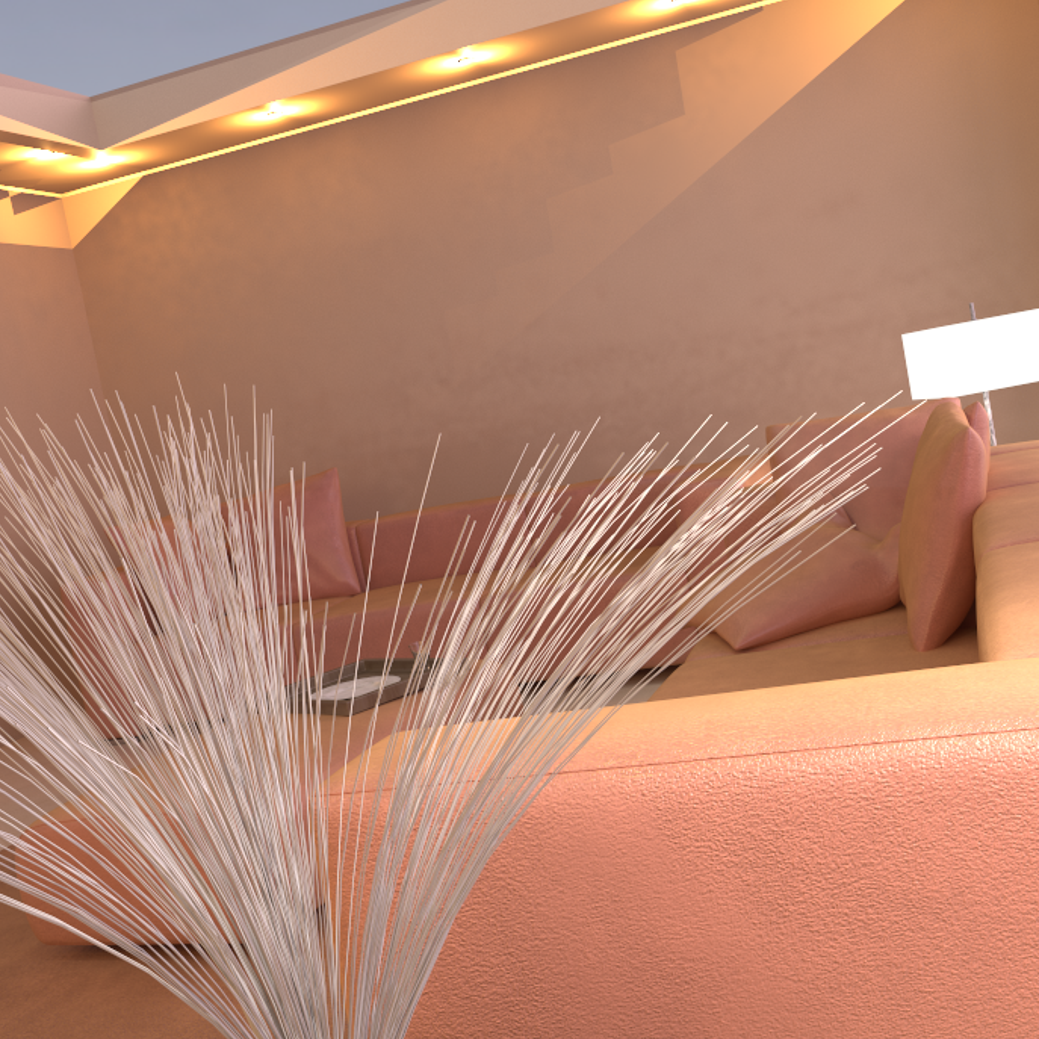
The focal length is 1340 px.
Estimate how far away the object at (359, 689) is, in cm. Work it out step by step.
Edges: (319, 699), (399, 676)
True span ≈ 21.6 cm
Apparent span = √((399 - 319)² + (699 - 676)²) = 83 px
Depth = focal length × true span / apparent span = 1340 × 21.6 / 83 = 348.7 cm
